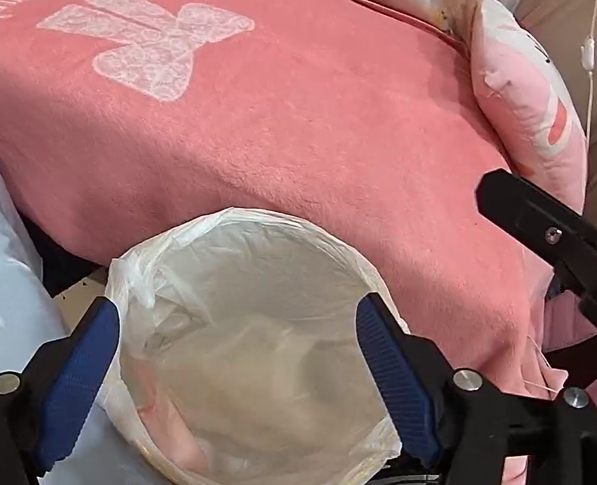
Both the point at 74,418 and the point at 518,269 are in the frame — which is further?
the point at 518,269

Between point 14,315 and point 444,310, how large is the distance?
15.44 inches

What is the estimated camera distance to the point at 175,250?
31.4 centimetres

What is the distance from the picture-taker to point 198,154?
1.155 ft

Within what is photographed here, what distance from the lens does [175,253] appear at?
31.9 cm

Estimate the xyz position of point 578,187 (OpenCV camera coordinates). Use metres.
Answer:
(0.529, -0.081, 0.625)

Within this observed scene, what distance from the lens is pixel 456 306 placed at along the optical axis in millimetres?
402

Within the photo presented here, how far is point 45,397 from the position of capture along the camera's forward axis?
0.07 m

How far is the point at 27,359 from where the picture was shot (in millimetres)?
218

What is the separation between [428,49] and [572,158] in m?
0.36

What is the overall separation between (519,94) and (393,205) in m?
0.32

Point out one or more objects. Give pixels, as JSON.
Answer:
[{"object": "pink cloth", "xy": [173, 429]}, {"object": "clear plastic bag", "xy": [230, 224]}, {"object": "white cord", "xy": [589, 53]}]

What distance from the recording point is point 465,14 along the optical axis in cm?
76.2

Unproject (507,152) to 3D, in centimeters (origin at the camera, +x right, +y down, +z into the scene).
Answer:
(38.9, -15.1, 66.3)

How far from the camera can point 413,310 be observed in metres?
0.42

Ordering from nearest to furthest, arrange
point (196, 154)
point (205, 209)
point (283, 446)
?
point (196, 154) → point (205, 209) → point (283, 446)

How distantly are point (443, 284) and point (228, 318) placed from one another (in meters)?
0.24

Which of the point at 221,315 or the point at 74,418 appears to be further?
the point at 221,315
